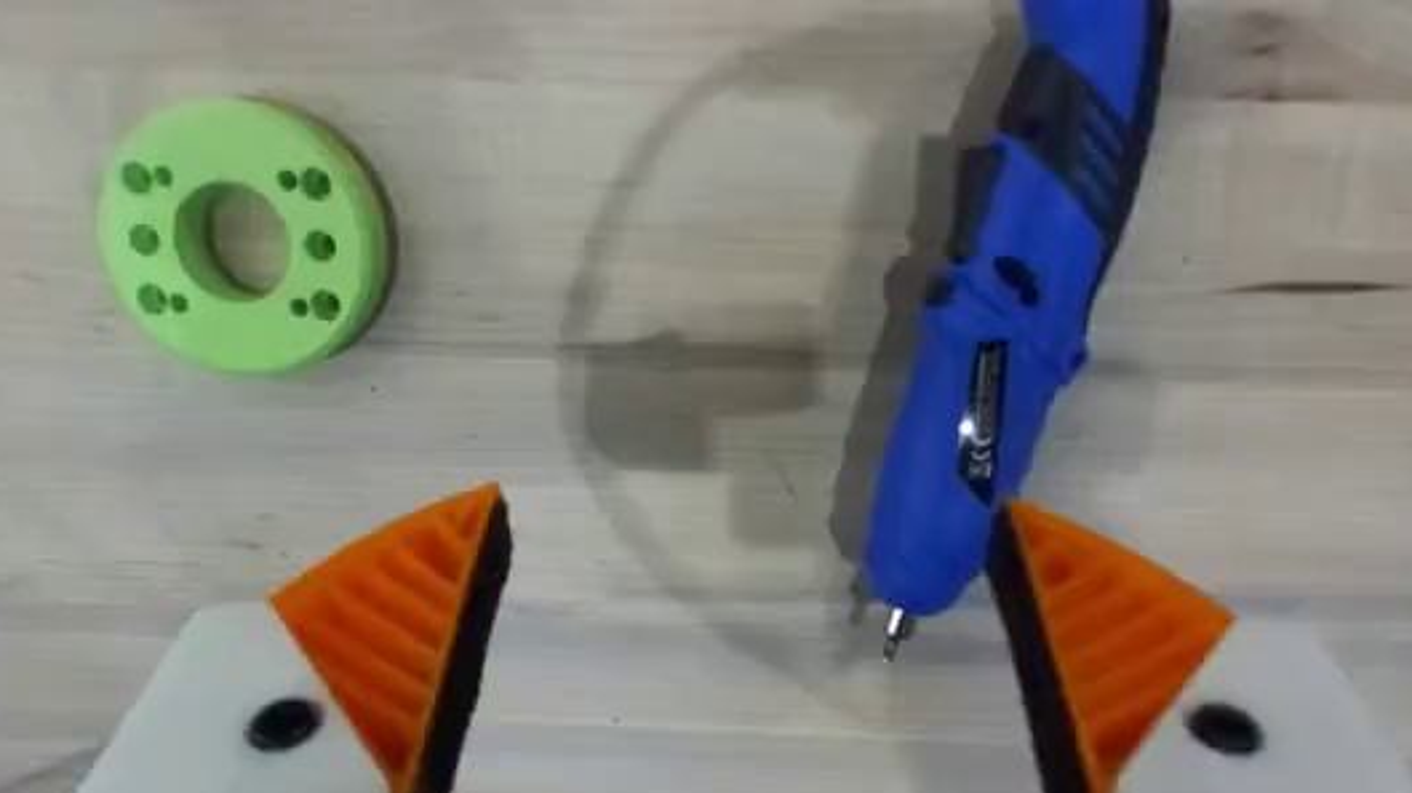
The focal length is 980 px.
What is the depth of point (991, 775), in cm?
38.4
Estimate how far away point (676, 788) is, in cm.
39.0
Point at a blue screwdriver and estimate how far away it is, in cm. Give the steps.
Location: (1047, 182)
Opposite edges: (925, 303), (1085, 344)
Span in pixels = √((1085 − 925)² + (344 − 303)²) = 165 px
Actual span ≈ 5.1 cm
Depth = focal length × actual span ÷ span in pixels = 980 × 5.1 ÷ 165 = 30.3 cm
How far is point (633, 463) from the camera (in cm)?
35.2
